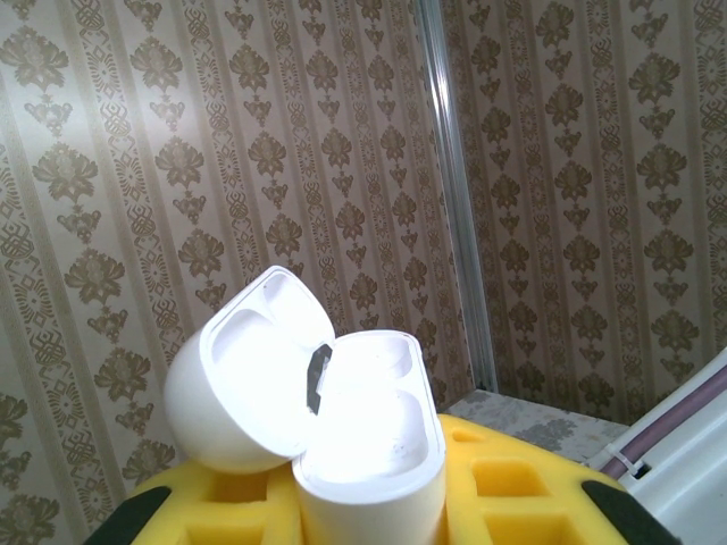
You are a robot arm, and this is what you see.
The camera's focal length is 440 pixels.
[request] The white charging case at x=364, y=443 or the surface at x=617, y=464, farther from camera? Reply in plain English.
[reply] Between the white charging case at x=364, y=443 and the surface at x=617, y=464, the greater distance from the camera belongs to the surface at x=617, y=464.
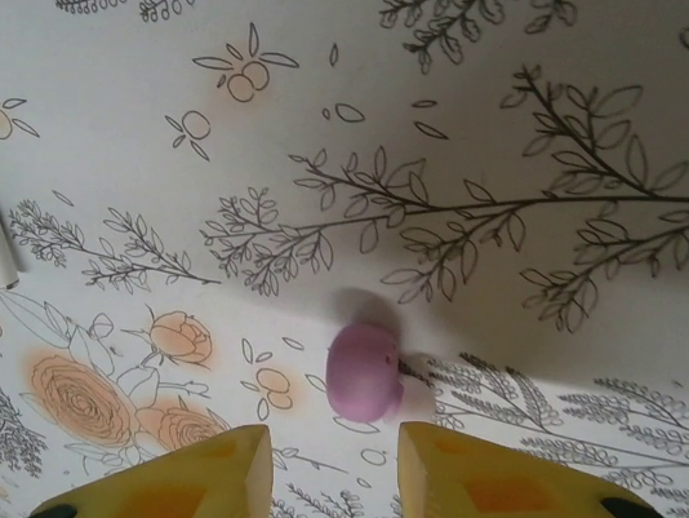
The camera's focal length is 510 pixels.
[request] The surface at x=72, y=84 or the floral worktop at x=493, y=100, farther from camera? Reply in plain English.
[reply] Between the surface at x=72, y=84 and the floral worktop at x=493, y=100, the greater distance from the camera belongs to the surface at x=72, y=84.
